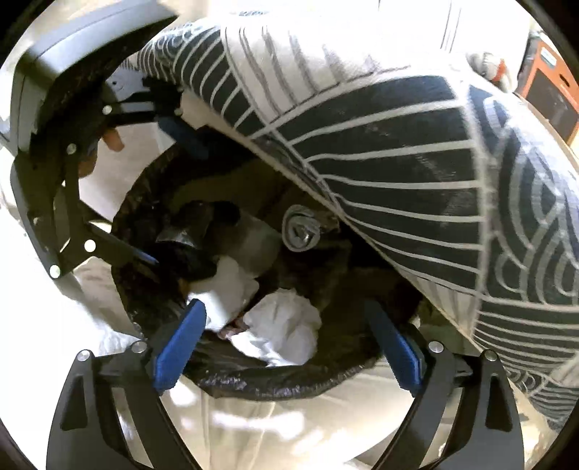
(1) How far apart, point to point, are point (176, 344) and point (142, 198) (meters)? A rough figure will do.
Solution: 0.14m.
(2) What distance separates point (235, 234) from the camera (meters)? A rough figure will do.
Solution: 0.23m.
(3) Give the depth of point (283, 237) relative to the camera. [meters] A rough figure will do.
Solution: 0.25m.
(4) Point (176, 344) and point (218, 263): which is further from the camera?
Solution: Point (218, 263).
